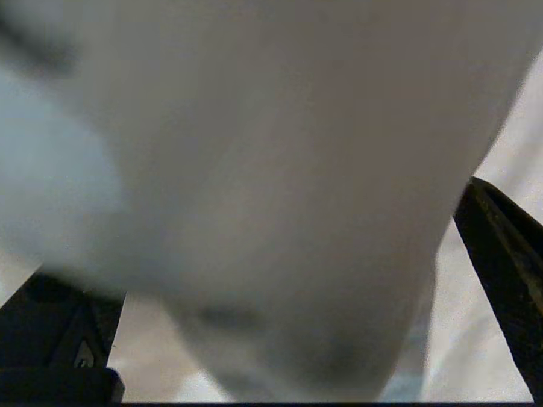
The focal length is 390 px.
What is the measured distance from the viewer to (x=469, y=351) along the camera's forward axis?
179mm

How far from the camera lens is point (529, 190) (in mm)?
192

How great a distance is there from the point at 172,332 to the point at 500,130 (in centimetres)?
17.2

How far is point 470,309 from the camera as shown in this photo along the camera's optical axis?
179 mm

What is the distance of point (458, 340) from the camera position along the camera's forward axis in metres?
0.18

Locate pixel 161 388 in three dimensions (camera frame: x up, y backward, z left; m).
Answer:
(-0.062, -0.130, 0.037)

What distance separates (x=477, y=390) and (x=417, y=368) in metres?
0.04

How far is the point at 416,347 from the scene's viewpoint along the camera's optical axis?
0.17m

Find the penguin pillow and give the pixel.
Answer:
(281,194)

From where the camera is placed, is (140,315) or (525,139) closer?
(140,315)

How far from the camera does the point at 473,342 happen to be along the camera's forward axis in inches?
7.09

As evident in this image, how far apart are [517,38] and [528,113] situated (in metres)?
0.04

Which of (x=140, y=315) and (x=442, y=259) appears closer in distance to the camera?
(x=140, y=315)

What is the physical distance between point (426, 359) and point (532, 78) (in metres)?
0.15

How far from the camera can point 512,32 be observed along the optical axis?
17.9 cm

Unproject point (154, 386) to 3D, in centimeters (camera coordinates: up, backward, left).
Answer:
(-6.1, -12.9, 3.9)

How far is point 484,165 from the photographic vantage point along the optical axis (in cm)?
17.9
